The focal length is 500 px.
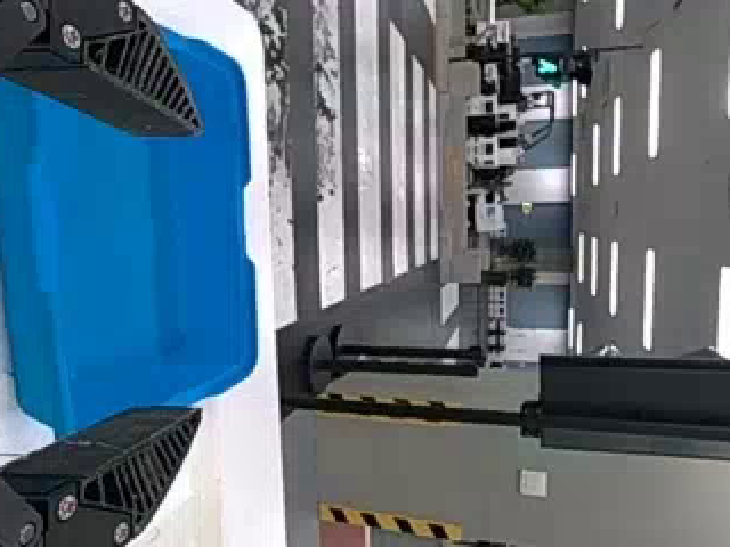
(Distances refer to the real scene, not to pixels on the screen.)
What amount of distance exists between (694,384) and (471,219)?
7.920 m

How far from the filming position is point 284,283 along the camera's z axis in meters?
2.413

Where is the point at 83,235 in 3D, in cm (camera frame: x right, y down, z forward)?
(-23.2, -3.1, 41.0)

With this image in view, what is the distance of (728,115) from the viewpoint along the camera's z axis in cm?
372.4

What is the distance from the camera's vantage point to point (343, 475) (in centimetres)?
273.7

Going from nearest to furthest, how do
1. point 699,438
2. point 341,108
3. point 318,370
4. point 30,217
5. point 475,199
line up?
point 30,217
point 699,438
point 318,370
point 341,108
point 475,199

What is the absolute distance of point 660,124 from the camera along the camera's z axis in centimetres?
559.9

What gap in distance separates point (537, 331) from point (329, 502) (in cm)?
935.1

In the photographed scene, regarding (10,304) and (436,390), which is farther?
(436,390)

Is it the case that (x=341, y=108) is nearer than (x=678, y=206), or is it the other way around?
(x=341, y=108)

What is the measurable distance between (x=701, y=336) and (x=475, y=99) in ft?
20.174

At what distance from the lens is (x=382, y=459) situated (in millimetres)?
2660

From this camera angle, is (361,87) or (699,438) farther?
(361,87)

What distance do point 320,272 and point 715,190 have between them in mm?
3543

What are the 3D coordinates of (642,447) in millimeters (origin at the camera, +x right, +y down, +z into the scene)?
(959, 606, 1672)

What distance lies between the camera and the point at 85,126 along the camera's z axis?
414mm

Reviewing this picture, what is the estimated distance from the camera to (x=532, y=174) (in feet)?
35.856

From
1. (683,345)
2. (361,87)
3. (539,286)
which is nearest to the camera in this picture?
(361,87)

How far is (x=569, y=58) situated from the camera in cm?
614.9

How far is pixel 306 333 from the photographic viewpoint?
2.671m

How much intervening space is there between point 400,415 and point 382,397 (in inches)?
35.69

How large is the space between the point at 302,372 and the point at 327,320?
43.1 cm

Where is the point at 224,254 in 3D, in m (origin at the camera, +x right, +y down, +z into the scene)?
(-0.145, -0.020, 0.514)
